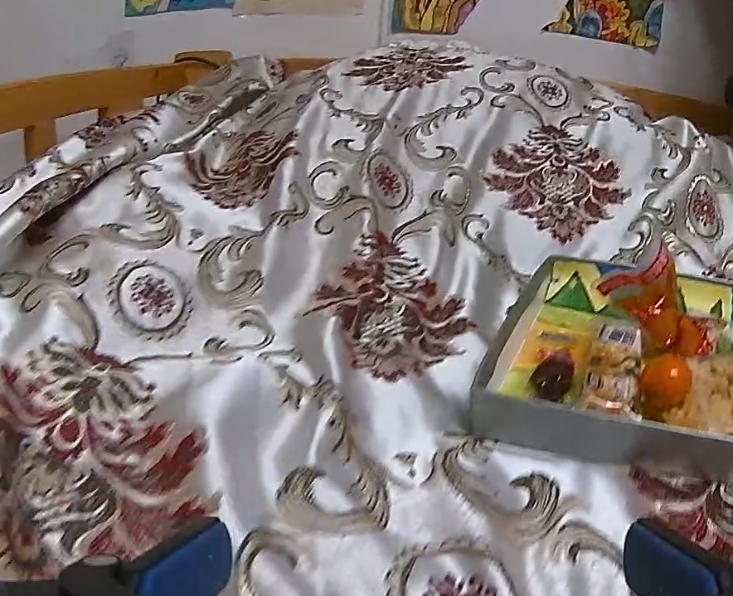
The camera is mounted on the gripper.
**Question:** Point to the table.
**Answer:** I can't tell, because I don't see any table.

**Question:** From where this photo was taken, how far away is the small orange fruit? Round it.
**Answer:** Maybe 34 cm.

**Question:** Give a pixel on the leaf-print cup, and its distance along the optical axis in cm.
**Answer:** This photo doesn't show any leaf-print cup.

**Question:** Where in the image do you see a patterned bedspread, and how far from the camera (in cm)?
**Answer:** x=274, y=298, 48 cm

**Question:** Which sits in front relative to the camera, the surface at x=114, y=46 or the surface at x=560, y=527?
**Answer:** Closer: the surface at x=560, y=527

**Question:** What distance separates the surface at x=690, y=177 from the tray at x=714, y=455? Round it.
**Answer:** It's about 45 cm.

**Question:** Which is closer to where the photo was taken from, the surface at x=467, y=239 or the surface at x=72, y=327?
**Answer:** The surface at x=72, y=327 is nearer.

